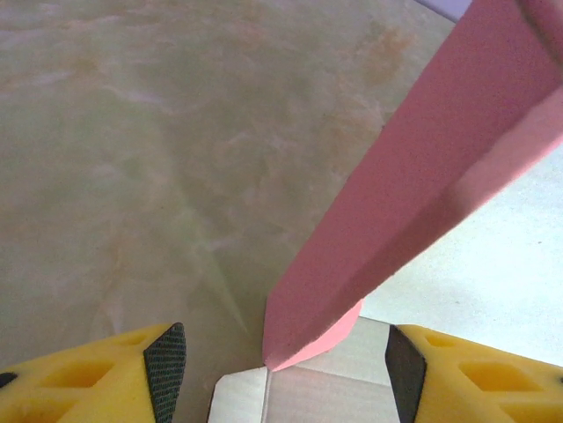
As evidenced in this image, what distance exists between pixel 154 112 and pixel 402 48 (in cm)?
26.9

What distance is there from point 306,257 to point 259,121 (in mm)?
129

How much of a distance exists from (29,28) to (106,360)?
218 millimetres

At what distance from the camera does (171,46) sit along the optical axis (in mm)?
231

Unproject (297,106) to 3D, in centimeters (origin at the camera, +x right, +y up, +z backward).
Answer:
(1.1, 7.1, -23.5)

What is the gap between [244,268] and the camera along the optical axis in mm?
154

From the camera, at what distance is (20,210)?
0.138m

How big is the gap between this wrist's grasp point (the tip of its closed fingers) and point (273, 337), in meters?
0.034

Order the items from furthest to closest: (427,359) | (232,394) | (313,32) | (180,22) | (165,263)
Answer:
(313,32), (180,22), (165,263), (232,394), (427,359)

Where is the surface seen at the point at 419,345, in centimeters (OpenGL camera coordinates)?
(3.0, -2.9, -7.5)

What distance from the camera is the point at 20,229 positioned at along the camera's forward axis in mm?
134

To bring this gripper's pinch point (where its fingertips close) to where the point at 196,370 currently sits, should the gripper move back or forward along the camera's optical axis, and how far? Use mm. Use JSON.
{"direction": "forward", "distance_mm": 30}

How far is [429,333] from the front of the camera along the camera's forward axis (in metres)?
0.081

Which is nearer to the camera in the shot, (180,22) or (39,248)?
(39,248)

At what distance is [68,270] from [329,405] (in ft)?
0.370

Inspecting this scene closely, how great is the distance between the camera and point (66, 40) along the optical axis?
0.202m

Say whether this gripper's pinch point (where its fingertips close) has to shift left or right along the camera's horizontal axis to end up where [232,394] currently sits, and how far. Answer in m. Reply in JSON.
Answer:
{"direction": "left", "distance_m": 0.019}

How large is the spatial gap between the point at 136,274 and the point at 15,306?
40 millimetres

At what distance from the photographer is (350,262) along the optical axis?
76mm

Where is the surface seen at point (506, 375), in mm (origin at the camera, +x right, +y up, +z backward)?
(44, -32, -67)

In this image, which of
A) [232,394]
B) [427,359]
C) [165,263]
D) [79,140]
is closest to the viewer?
[427,359]

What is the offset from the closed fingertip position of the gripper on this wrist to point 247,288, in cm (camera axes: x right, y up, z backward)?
(-1.6, -0.3, -5.4)

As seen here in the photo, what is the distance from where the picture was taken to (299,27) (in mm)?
301

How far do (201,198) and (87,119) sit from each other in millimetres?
73

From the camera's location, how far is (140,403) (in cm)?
6.8

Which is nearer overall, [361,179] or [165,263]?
[361,179]

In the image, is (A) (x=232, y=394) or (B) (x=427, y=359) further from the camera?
(A) (x=232, y=394)
